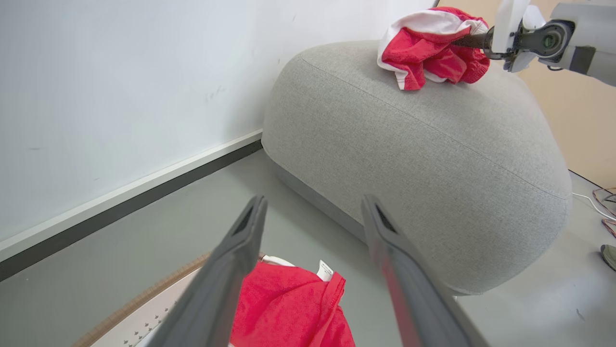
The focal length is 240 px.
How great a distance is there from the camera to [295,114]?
1.488ft

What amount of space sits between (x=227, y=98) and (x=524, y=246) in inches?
23.94

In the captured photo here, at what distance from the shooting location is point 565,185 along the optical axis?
33.0 cm

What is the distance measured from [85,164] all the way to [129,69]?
0.168 m

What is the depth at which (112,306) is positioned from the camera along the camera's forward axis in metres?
0.358

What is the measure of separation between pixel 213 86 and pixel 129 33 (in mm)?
173

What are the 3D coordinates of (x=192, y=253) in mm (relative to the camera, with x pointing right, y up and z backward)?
(-228, -135, -456)

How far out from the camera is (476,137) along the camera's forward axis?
0.345 meters

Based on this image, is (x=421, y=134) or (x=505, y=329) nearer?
(x=421, y=134)

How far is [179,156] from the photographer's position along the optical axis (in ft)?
1.668

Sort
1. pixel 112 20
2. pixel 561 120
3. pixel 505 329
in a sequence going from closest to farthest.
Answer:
1. pixel 112 20
2. pixel 505 329
3. pixel 561 120

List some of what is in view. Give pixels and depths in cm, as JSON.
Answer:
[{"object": "grey sofa", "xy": [418, 144], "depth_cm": 35.9}, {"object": "dark skirting board", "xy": [145, 198], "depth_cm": 48.8}]

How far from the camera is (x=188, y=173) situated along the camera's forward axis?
0.548 m

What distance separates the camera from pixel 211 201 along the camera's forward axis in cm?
55.6

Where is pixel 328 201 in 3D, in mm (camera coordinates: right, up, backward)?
(43, -36, -503)

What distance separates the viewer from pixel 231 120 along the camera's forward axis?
576 mm

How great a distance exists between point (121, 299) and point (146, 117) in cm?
30.7

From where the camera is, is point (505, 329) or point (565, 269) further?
point (565, 269)
